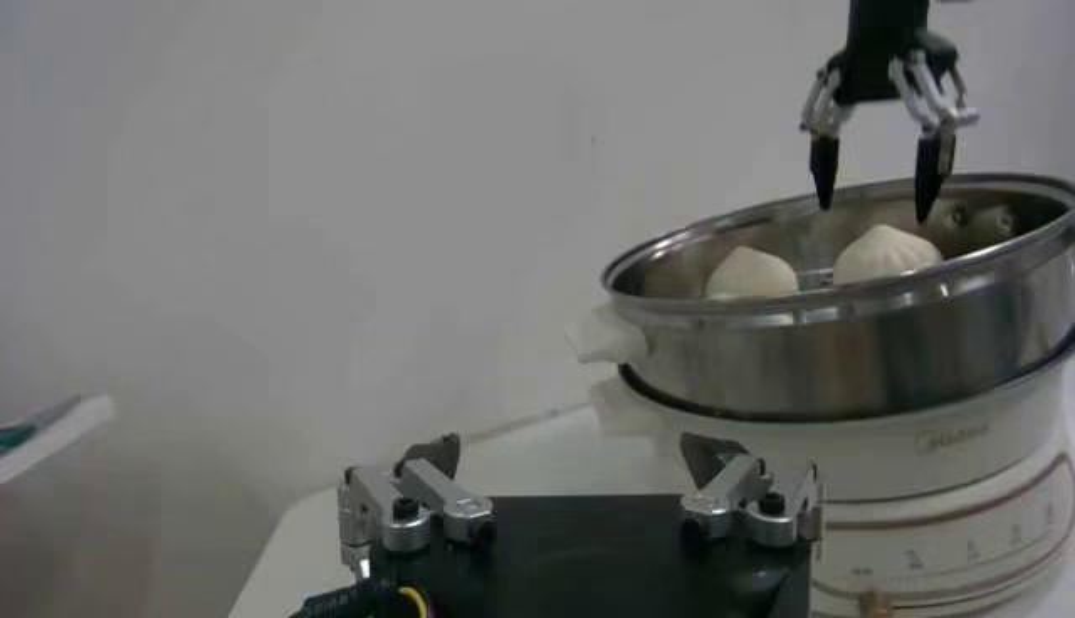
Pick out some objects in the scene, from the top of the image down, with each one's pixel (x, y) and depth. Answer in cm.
1. white plastic object: [884, 251]; 42.2 cm
2. white plastic object: [746, 271]; 46.1 cm
3. stainless steel steamer pot: [1000, 309]; 26.1 cm
4. white plastic object: [602, 336]; 37.1 cm
5. white plastic object: [68, 424]; 48.5 cm
6. white electric cooker: [958, 509]; 29.3 cm

